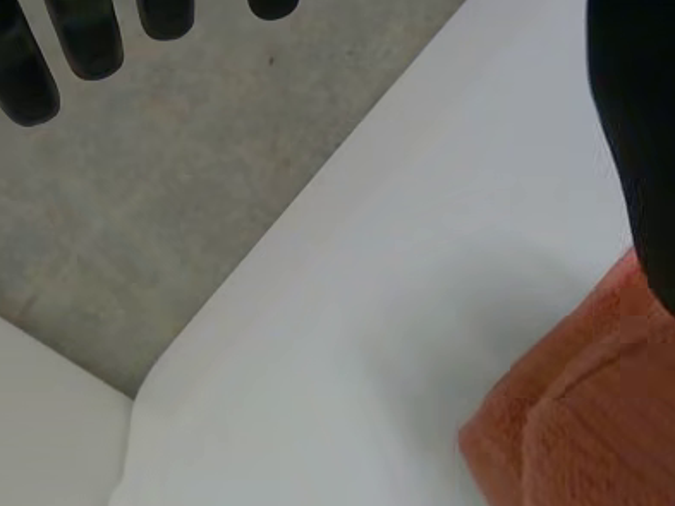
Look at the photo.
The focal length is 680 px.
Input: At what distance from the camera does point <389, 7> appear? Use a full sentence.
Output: From where the picture was taken, point <389, 7> is about 0.627 m away.
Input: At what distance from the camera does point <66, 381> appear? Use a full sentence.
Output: From where the picture was taken, point <66, 381> is about 0.626 m away.
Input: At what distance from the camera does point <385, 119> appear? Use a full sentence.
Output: From where the picture was taken, point <385, 119> is about 0.593 m away.
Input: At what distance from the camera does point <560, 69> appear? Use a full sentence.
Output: From where the picture was taken, point <560, 69> is about 0.387 m away.
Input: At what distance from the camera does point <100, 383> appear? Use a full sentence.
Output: From where the picture was taken, point <100, 383> is about 0.665 m away.
